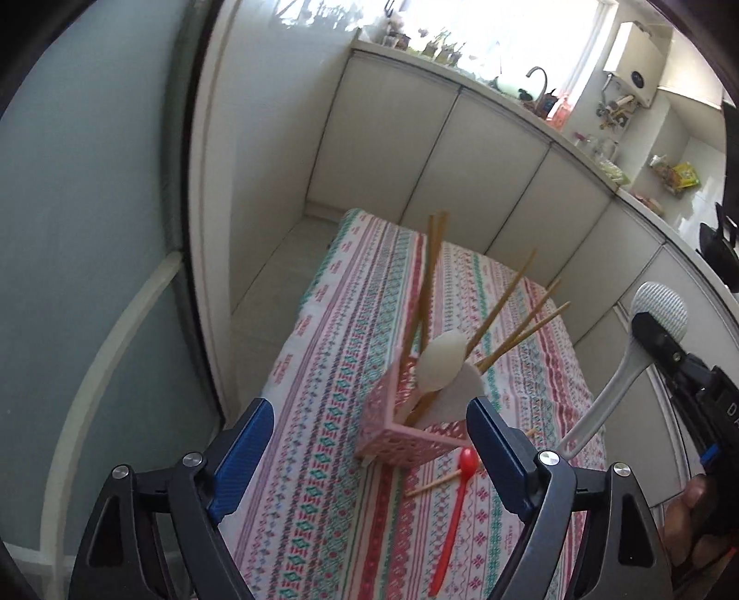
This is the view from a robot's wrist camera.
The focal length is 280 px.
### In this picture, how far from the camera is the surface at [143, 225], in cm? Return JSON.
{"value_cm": 14.2}

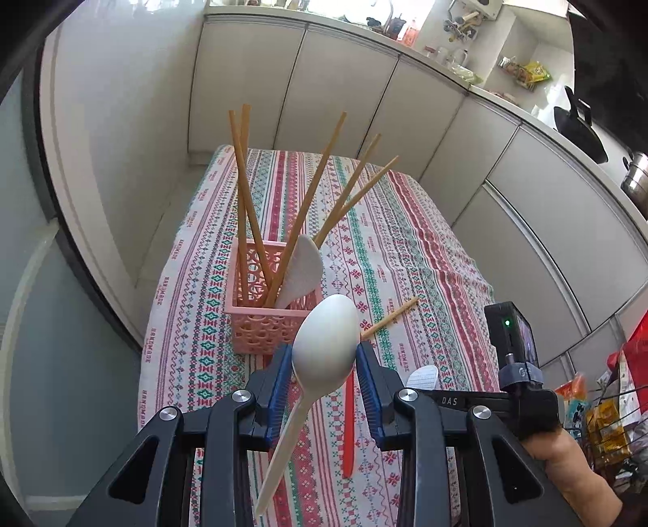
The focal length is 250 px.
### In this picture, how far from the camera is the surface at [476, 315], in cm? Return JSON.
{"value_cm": 41.1}

